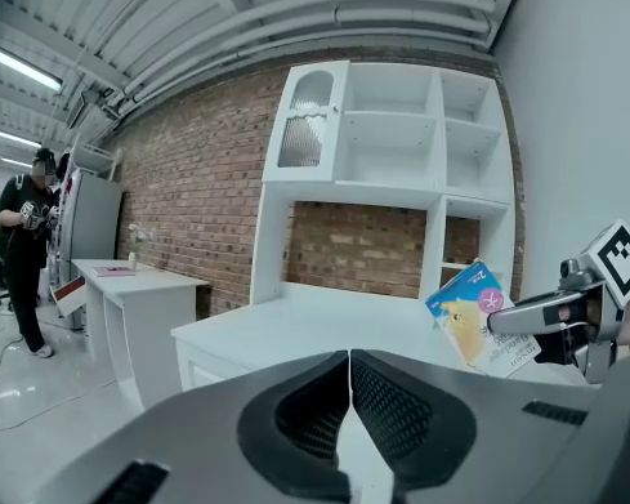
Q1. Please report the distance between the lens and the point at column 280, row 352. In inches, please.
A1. 16.8 inches

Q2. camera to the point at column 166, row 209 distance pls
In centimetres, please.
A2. 140.6 centimetres

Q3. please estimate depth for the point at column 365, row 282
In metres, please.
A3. 0.944 metres

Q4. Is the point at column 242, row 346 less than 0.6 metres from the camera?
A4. Yes

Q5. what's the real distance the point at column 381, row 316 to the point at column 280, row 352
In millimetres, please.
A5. 497 millimetres

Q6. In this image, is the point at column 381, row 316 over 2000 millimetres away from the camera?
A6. No

